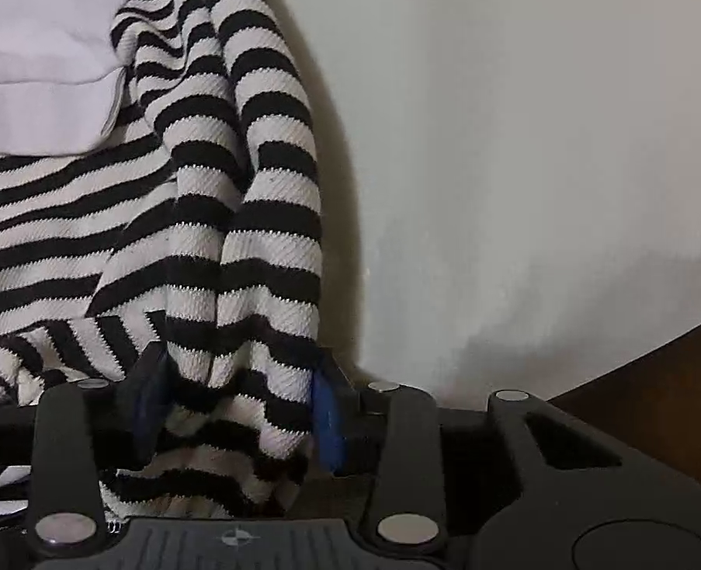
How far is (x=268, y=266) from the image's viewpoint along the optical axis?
0.139 metres

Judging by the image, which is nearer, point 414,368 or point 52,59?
point 414,368

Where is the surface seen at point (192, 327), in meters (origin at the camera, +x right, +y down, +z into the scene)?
(-0.038, 0.011, 0.137)

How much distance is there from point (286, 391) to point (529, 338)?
7.9cm

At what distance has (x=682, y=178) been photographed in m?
0.174

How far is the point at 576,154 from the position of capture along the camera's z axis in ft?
0.590

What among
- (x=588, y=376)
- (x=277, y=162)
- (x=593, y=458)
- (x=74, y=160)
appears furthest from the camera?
(x=74, y=160)

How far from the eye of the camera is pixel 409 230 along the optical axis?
0.596ft

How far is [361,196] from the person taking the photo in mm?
186

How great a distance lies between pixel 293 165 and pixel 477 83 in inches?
3.22

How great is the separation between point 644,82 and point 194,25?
0.542ft

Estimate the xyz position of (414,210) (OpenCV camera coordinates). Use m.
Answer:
(0.020, -0.023, 0.183)

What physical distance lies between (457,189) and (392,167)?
0.073 ft

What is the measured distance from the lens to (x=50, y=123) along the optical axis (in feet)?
0.655

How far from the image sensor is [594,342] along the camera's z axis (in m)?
0.169

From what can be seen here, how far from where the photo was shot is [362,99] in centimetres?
19.2

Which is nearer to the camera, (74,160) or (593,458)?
(593,458)

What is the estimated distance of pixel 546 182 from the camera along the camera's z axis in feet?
0.588

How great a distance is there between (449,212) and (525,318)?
0.041 meters

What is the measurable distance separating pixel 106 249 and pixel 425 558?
16.3cm

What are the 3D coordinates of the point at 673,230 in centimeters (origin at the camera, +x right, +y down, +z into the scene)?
(10.8, -1.5, 17.1)

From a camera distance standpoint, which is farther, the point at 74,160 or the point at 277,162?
the point at 74,160

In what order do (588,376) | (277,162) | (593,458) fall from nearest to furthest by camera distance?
(593,458) < (277,162) < (588,376)
